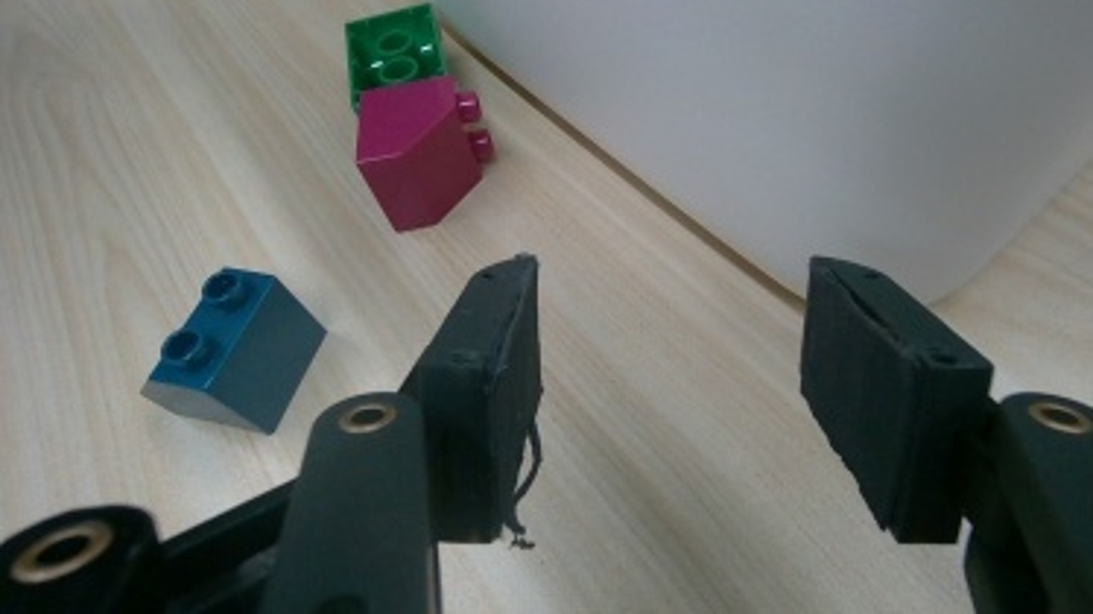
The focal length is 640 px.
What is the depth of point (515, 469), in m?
0.083
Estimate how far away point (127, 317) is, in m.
0.189
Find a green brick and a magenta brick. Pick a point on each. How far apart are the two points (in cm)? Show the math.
Green brick: at (393, 39), depth ≈ 22.4 cm
Magenta brick: at (425, 153), depth ≈ 18.3 cm
Offset in the image plane ≈ 5.3 cm
Depth offset = 22.4 - 18.3 = 4.1 cm
Distance = sqrt(offset in the image plane^2 + depth offset^2) = sqrt(5.3^2 + 4.1^2) = 6.7 cm
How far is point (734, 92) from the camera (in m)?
0.131
